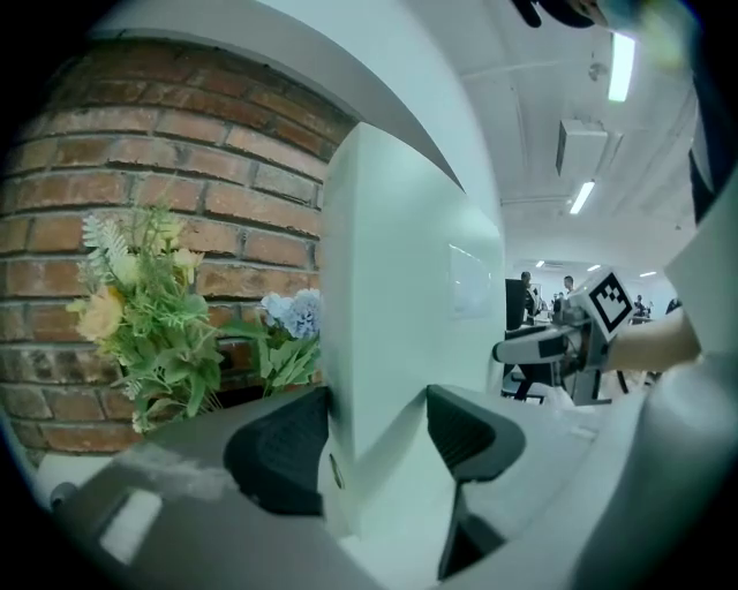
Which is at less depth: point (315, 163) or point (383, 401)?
The nearer one is point (383, 401).
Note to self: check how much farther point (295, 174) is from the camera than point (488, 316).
Depth difference is 13.4 centimetres.
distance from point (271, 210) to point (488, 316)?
Close to 32.9 centimetres.
